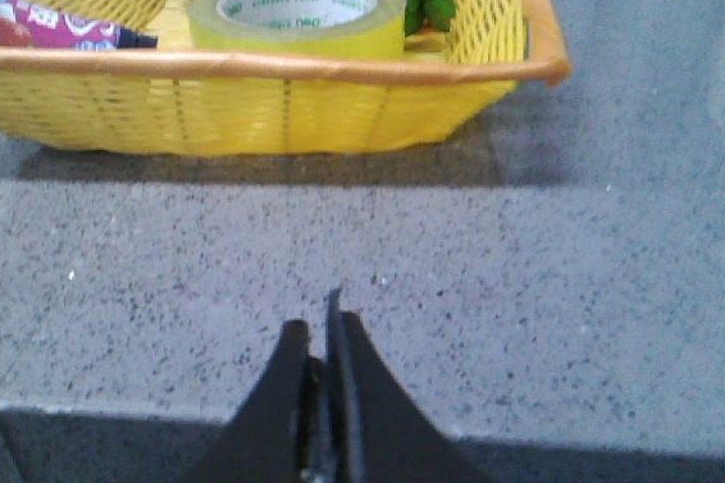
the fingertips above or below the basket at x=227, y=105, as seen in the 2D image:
below
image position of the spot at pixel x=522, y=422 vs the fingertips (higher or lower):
lower
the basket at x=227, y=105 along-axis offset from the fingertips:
166 mm
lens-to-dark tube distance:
289 mm
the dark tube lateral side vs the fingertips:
left
